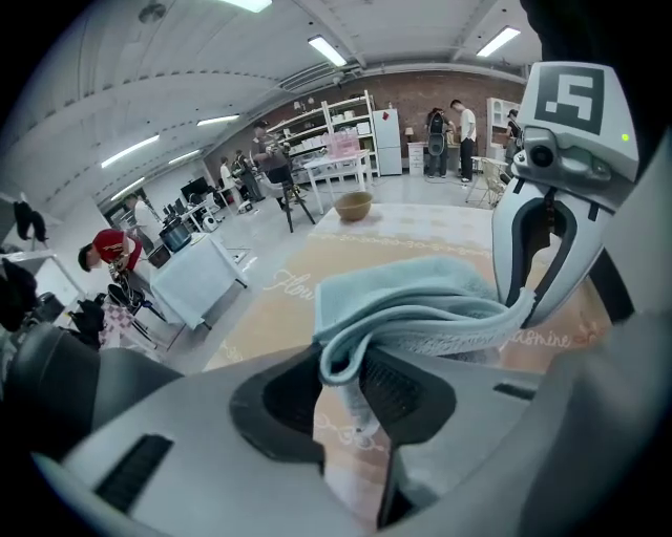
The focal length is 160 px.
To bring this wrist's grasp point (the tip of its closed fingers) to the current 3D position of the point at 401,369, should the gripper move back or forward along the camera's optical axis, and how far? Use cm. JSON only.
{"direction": "back", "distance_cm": 4.3}

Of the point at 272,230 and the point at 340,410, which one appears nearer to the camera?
the point at 340,410

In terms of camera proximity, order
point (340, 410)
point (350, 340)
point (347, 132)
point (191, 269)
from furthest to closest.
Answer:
1. point (347, 132)
2. point (191, 269)
3. point (340, 410)
4. point (350, 340)

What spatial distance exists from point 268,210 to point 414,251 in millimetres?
3775

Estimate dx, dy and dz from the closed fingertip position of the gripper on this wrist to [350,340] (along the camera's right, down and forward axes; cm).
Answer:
(0.1, -0.3, -0.9)

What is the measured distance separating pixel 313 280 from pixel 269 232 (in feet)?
8.08

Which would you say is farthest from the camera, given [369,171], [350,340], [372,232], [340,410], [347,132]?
[369,171]

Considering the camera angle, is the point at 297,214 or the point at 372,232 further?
the point at 297,214

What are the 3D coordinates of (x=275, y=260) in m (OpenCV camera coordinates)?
(-0.722, -0.061, 1.794)

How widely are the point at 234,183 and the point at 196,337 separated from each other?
4547 mm

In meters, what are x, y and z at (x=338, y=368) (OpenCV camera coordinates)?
(0.001, 0.068, 0.094)

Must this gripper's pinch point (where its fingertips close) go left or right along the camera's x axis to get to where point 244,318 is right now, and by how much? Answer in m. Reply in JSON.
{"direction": "left", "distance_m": 0.178}

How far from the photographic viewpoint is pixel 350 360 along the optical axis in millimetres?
95

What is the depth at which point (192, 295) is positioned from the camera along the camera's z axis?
100.8 centimetres

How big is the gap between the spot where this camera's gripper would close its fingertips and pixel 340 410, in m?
0.11

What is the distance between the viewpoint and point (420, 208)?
0.40m

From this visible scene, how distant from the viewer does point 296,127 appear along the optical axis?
333.8 cm

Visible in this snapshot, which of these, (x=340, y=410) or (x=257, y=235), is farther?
(x=257, y=235)

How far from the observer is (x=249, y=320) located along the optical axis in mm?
253

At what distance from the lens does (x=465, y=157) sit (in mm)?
2209

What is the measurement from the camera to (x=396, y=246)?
307 millimetres

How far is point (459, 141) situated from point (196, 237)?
4861mm

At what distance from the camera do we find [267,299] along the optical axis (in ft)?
0.92

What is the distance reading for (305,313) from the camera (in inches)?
9.57

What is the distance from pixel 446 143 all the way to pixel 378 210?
3606mm

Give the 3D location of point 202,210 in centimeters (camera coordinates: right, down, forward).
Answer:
(-405.9, -167.8, 378.1)

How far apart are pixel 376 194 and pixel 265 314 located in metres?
2.91
